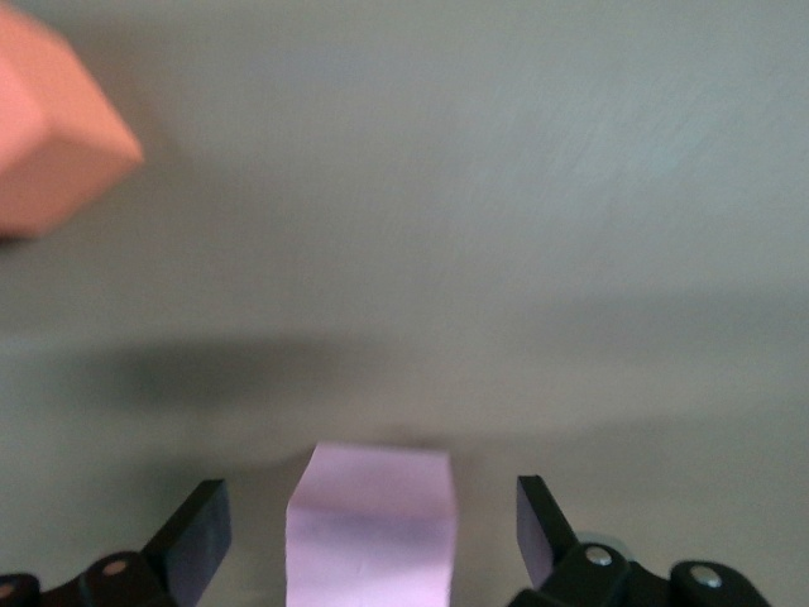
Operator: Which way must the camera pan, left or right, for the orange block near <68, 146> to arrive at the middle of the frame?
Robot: Left
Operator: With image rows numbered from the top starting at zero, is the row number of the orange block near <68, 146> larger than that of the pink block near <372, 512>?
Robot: No
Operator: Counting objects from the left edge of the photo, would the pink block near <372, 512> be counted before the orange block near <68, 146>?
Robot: No
